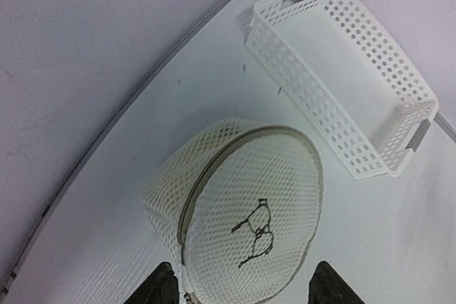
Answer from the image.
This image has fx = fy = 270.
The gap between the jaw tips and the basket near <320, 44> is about 43 centimetres.
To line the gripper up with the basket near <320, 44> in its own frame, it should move 13 centimetres to the right and 4 centimetres up.
